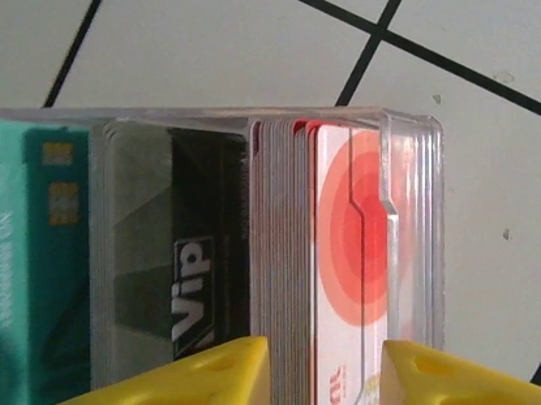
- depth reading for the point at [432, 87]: 167 mm.
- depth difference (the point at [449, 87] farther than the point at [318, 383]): 41 mm.
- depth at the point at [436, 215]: 167 mm.
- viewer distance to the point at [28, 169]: 131 mm.
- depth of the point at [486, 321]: 167 mm.
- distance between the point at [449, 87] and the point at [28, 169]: 127 mm.
